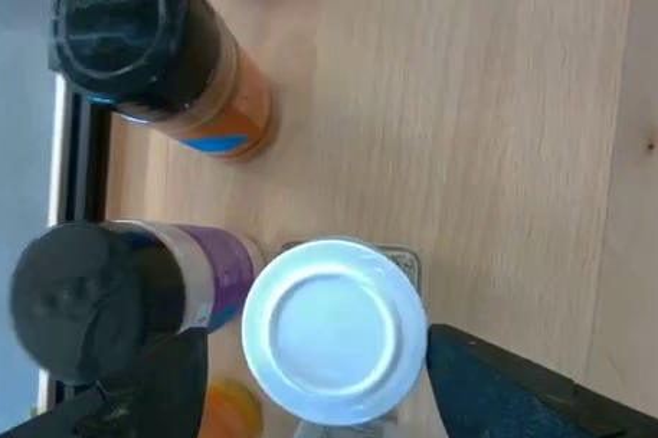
Q1. In a mirror-image copy of this photo, is the white-capped jar at pixel (336, 332) to the left or right of the purple-labelled jar at pixel (200, 274)?
A) right
B) left
A1. B

Q2. In which direction, leftward or rightward from the camera, would a sideways sweep of the purple-labelled jar at pixel (200, 274) bring it into contact with the white-capped jar at pixel (336, 332)?
A) rightward
B) leftward
A2. A

